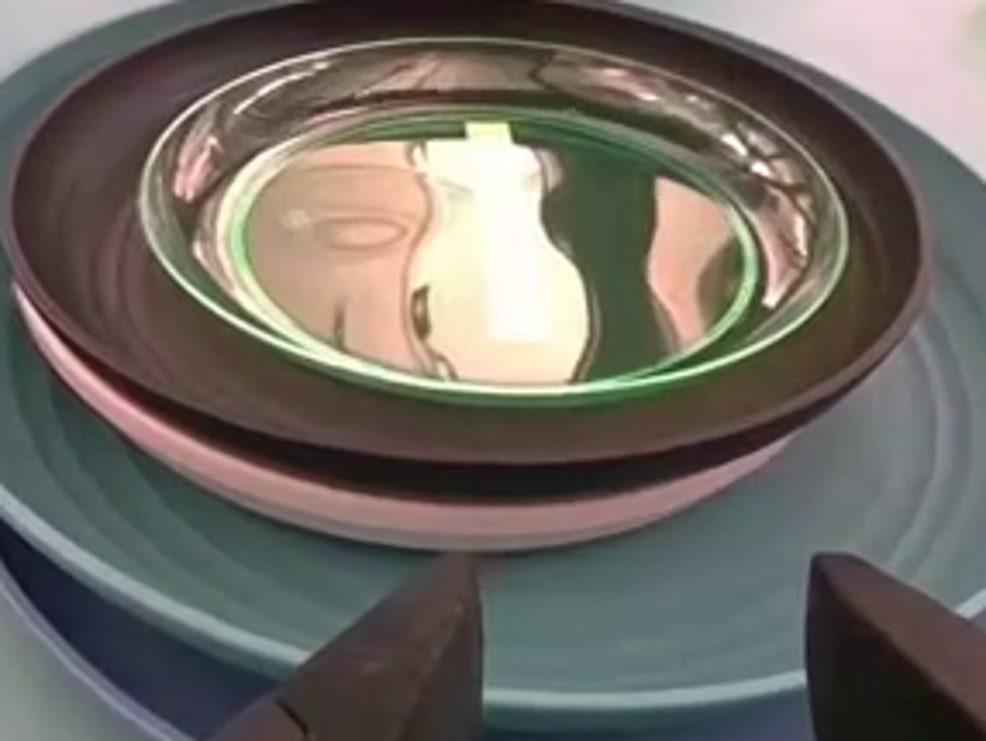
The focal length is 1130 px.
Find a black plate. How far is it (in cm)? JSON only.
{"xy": [360, 435], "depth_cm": 19.2}
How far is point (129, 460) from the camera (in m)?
0.219
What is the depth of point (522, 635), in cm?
21.0
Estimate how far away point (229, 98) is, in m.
0.268
